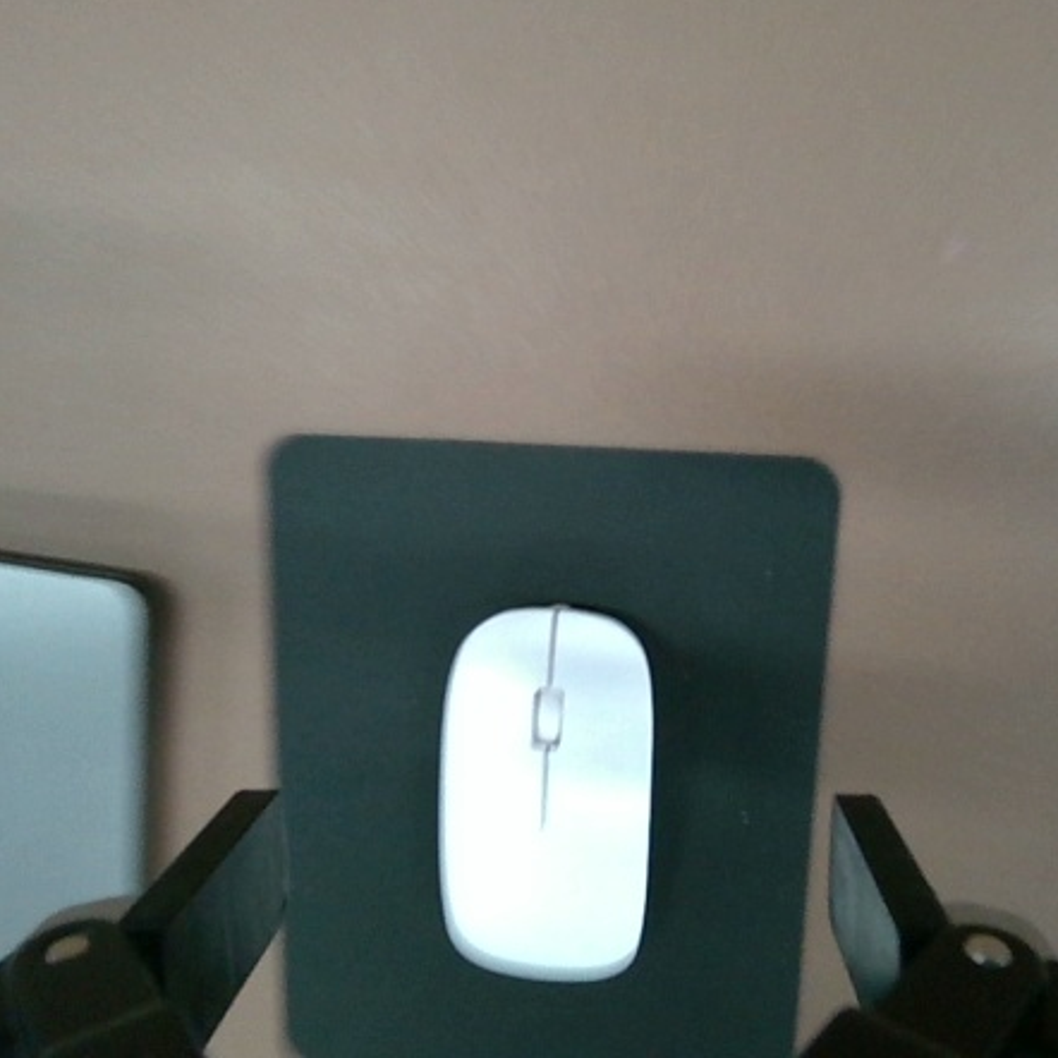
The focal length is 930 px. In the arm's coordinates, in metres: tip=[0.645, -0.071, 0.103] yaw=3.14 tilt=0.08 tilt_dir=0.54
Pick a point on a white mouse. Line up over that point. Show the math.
White mouse: at (546, 709)
Going straight down, the gripper lands at: (600, 680)
Offset right in the picture ≈ -0.015 m
Offset up in the picture ≈ -0.008 m
Picture right, in the arm's axes = (cos(yaw), sin(yaw)) = (cos(3.14), sin(3.14)) = (-1.000, 0.002)
Picture up, in the arm's axes = (-sin(yaw), cos(yaw)) = (-0.002, -1.000)
Move = offset right * picture right + offset up * picture up = -0.015 * (-1.000, 0.002) + (-0.008) * (-0.002, -1.000) = (0.015, 0.008) m
New position = tip + move = (0.645, -0.071) + (0.015, 0.008) = (0.660, -0.063) m
Length of the move = sqrt(0.015^2 + 0.008^2) = 0.017 m
Lined up to begin with (within 0.02 m)? 0.017 < 0.02, so yes
